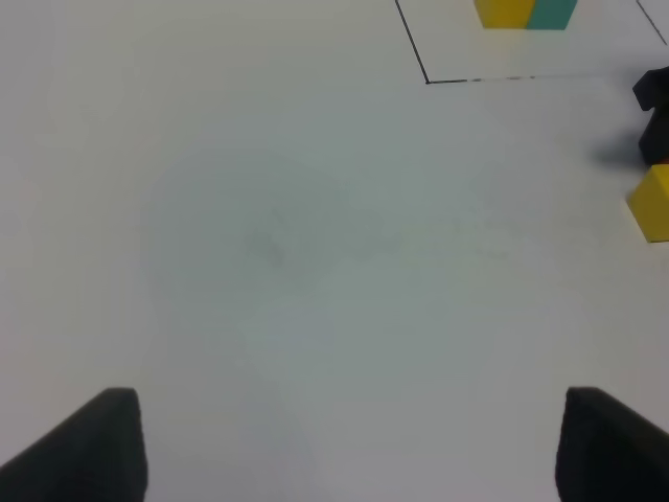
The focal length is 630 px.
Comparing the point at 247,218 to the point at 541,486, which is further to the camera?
the point at 247,218

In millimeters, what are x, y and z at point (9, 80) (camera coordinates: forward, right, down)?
(465, -240, -127)

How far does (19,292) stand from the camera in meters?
0.372

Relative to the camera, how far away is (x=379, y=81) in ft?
1.661

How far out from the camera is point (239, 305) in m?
0.383

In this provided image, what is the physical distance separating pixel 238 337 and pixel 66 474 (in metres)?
0.282

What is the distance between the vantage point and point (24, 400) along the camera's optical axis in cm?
33.8

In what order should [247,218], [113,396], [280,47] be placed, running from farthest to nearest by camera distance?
[280,47] → [247,218] → [113,396]

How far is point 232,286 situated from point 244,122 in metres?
0.139

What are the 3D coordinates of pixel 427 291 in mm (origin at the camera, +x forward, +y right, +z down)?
(402, 55, 23)

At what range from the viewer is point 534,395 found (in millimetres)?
371

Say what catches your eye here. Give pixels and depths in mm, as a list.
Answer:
- yellow block (653, 205): 432 mm

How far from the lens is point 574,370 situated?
383 millimetres

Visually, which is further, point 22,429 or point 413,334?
point 413,334

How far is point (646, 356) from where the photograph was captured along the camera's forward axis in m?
0.393

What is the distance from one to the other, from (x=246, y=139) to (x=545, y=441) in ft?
0.918

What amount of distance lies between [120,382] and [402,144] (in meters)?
0.256

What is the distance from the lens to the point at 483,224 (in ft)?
1.434
